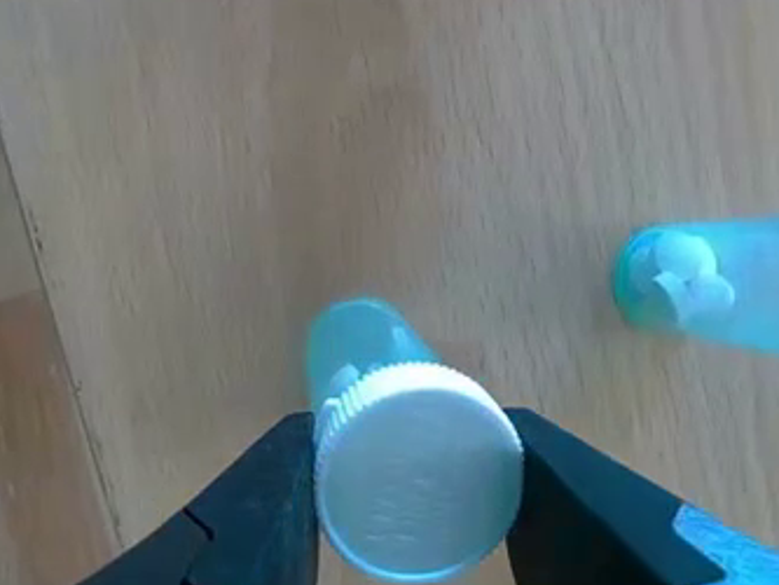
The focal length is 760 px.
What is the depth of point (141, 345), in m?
0.15
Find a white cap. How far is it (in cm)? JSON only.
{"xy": [415, 436], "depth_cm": 9.1}
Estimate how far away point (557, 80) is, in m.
0.15
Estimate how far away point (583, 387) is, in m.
0.16
